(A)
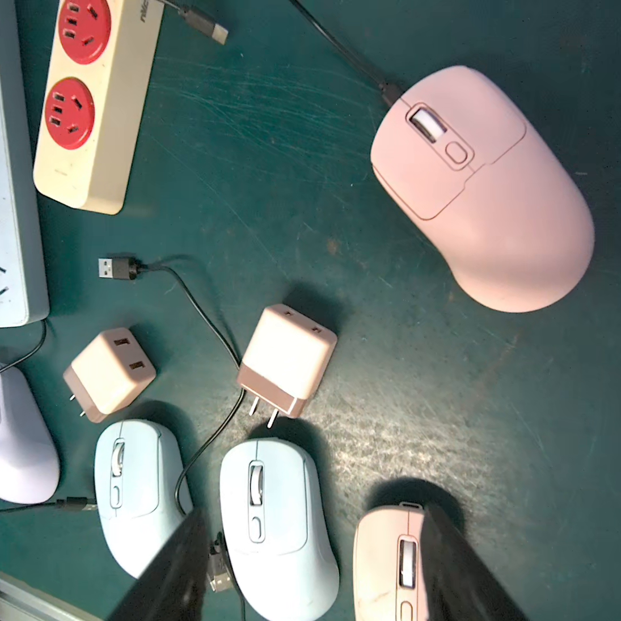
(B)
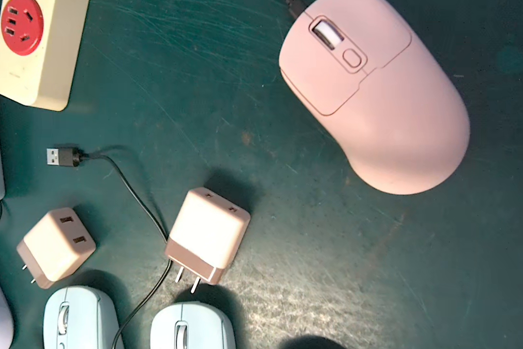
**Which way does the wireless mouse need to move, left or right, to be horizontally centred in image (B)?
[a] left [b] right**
a

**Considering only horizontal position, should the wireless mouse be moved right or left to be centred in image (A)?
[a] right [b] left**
b

